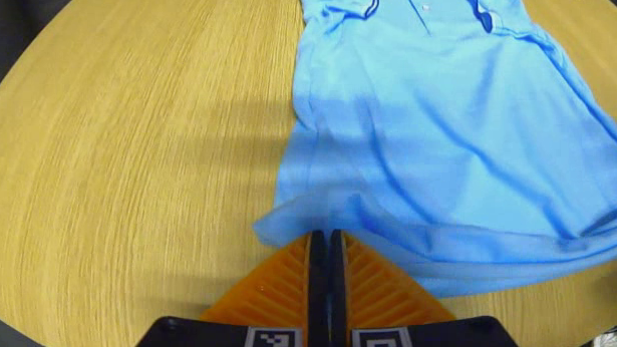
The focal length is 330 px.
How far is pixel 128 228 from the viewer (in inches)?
8.34

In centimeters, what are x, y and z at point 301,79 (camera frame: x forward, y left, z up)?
(26.1, 0.7, 9.0)

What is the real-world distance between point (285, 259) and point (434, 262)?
104mm

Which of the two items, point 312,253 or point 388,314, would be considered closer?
point 388,314

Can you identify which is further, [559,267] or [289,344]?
[559,267]

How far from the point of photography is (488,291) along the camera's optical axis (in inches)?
6.91

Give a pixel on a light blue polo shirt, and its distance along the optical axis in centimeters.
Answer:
(438, 118), 24.1 centimeters

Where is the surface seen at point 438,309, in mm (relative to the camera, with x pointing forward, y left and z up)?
(95, -42, -55)

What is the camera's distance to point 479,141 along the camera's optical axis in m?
0.23

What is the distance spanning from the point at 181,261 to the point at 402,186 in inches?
6.36

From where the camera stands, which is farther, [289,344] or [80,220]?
[80,220]

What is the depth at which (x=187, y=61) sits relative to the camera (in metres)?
0.29

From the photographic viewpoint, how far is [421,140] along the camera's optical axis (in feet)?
0.76

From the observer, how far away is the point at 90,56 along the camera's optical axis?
30.9cm

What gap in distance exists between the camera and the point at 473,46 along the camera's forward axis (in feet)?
0.94

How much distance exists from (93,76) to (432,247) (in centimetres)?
37.8

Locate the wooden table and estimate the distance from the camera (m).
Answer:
(117, 128), 0.255 m

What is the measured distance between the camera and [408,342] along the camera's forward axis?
7.3cm

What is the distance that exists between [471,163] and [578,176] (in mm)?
111
